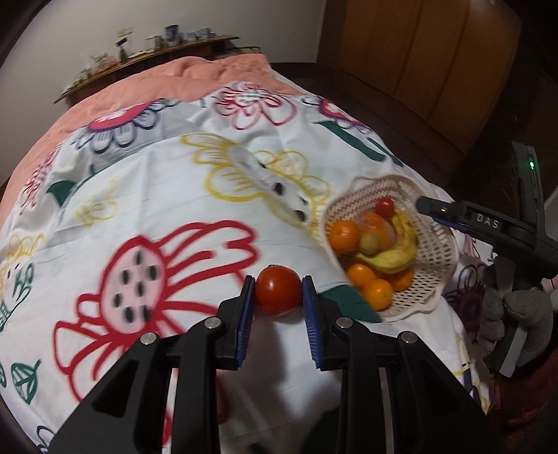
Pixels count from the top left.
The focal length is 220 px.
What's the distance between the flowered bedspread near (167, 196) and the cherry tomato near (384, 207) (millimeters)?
267 mm

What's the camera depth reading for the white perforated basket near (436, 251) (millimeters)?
239 mm

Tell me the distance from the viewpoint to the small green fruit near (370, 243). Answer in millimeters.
226 mm

